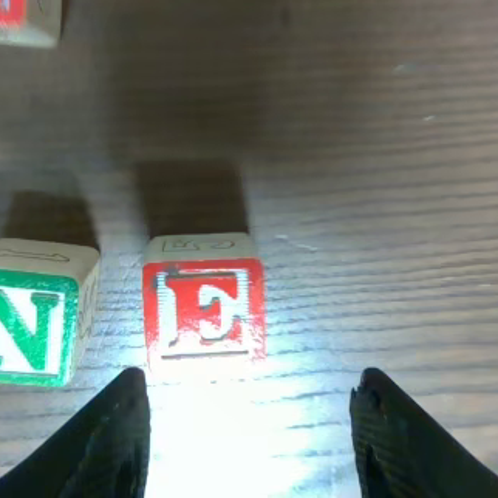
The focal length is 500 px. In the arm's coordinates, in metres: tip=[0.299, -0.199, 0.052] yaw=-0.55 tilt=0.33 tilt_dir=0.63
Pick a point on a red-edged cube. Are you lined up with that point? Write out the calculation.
Red-edged cube: at (203, 268)
Spot straight below the gripper: (226, 333)
Error right in the image ≈ -0.005 m
Error up in the image ≈ 0.018 m
Image right, in the arm's axes = (cos(yaw), sin(yaw)) = (cos(-0.55), sin(-0.55)) = (0.853, -0.523)
Image up, in the arm's axes = (-sin(yaw), cos(yaw)) = (0.523, 0.853)
Move = error right * image right + error up * image up = -0.005 * (0.853, -0.523) + 0.018 * (0.523, 0.853) = (0.005, 0.018) m
Goal = tip + move = (0.299, -0.199) + (0.005, 0.018) = (0.304, -0.181) m
Length of the move = sqrt(0.005^2 + 0.018^2) = 0.019 m
Lined up (within 0.02 m)? 0.019 < 0.02, so yes
